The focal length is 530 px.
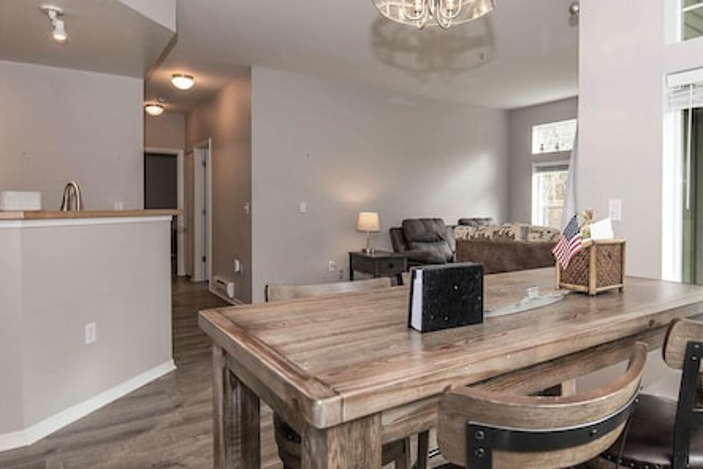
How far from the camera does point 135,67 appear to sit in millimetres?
4874

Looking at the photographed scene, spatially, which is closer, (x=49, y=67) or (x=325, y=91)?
(x=49, y=67)

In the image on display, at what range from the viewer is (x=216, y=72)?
243 inches

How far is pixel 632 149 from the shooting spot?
259 cm

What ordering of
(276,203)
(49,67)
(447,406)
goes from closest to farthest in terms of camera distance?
(447,406), (49,67), (276,203)

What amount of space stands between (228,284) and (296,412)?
5.97 metres

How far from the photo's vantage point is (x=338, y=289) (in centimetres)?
187

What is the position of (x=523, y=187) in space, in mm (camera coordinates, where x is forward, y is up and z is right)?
(7794, 697, 2595)

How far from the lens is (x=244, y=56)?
18.0 ft

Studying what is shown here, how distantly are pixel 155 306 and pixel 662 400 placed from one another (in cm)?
327

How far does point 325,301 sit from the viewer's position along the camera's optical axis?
5.20 feet

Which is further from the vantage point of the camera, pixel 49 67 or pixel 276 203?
pixel 276 203

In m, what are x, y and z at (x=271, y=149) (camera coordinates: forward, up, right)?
(6.03, 0.93, -0.86)

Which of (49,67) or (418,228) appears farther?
(418,228)

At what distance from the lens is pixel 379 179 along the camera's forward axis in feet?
22.4

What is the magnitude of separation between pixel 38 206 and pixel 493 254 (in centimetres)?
335

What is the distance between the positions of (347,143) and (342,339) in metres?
5.61

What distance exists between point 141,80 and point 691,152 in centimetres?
469

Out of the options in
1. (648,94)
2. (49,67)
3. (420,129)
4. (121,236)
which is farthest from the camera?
(420,129)

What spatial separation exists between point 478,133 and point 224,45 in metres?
4.02

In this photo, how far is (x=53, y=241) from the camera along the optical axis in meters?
3.02

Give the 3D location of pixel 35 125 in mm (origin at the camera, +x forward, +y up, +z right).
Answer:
(4869, 914, -2685)

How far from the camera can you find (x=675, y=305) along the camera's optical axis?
1465mm
